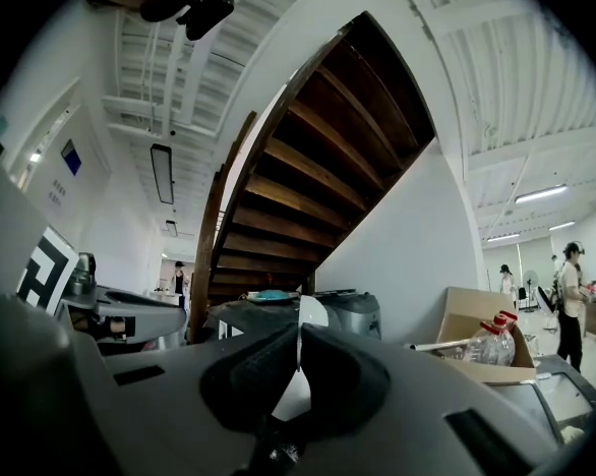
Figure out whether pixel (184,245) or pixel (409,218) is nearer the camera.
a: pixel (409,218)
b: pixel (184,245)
a
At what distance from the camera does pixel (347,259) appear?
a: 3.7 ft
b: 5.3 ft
b
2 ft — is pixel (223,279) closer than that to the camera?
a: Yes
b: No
b
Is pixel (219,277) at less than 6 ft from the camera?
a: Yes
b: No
a
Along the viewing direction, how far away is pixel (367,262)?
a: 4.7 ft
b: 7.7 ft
a
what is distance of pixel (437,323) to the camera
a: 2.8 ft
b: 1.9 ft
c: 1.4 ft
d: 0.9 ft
a
